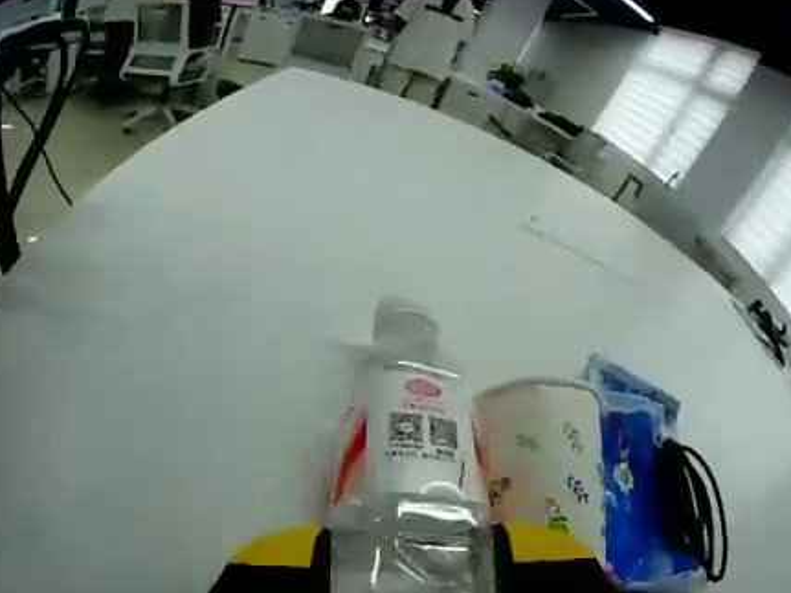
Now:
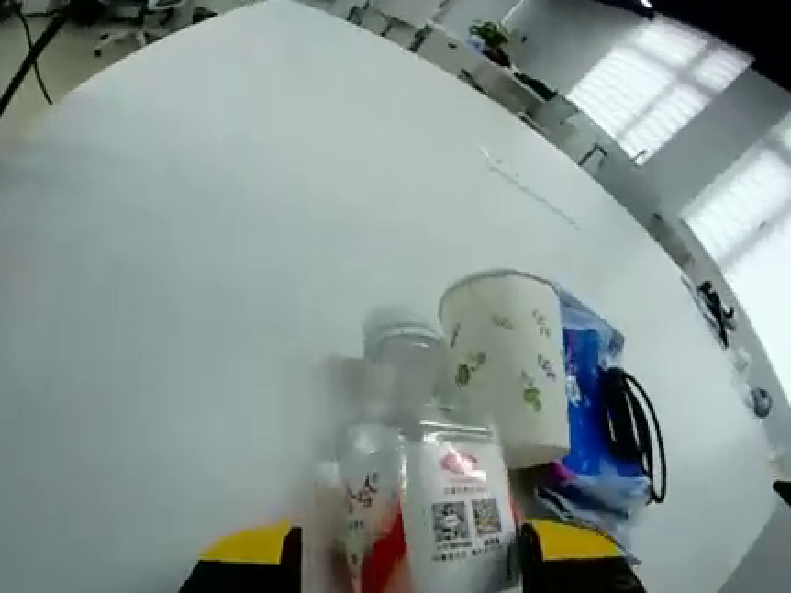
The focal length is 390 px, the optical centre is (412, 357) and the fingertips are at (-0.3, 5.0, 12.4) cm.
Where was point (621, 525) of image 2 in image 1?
out of view
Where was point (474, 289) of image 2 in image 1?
[501, 402]
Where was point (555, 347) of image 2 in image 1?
[589, 464]
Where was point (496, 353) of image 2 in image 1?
[522, 478]
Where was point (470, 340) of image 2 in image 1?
[498, 460]
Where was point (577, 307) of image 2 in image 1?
[625, 383]
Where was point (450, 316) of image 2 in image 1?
[480, 426]
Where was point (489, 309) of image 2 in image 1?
[515, 427]
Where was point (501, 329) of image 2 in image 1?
[528, 451]
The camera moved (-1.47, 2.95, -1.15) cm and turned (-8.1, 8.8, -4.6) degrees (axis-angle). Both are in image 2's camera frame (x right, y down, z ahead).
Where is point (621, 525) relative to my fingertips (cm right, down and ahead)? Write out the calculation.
In image 1: out of view, so can't triangulate
Estimated depth ≈ 21.7 cm
Right of the camera ≈ 14.1 cm
Down from the camera ≈ 11.3 cm
Offset = (right, down, depth) - fingertips = (14.1, 11.3, 21.7) - (-0.3, 5.0, 12.4) = (14.4, 6.3, 9.3) cm
Between the fingers? no
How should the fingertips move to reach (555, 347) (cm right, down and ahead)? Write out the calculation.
In image 1: (589, 464)
Lens distortion: too large to triangulate
Estimated depth ≈ 16.8 cm
Right of the camera ≈ 6.5 cm
Down from the camera ≈ -0.4 cm
Offset = (right, down, depth) - fingertips = (6.5, -0.4, 16.8) - (-0.3, 5.0, 12.4) = (6.8, -5.4, 4.4) cm
Between the fingers? no
